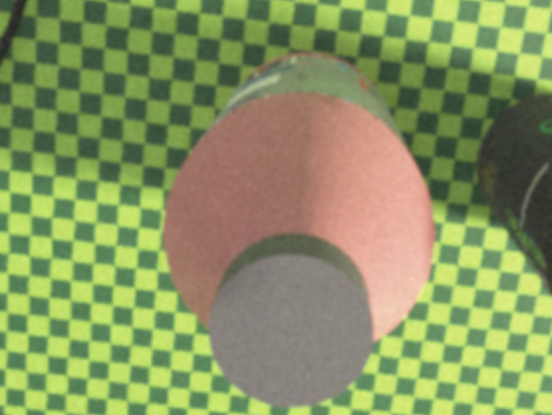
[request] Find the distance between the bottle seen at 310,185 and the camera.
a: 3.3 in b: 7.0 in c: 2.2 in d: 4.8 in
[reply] b
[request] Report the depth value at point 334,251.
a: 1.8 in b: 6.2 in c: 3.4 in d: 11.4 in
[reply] b
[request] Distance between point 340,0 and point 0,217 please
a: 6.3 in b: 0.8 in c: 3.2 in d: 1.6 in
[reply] a
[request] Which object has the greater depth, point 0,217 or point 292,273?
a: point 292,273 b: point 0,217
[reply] b
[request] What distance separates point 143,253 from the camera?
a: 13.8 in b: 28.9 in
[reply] a
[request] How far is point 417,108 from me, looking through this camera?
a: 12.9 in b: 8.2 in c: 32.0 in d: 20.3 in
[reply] a
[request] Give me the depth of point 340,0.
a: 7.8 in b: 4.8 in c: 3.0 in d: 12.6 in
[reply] d
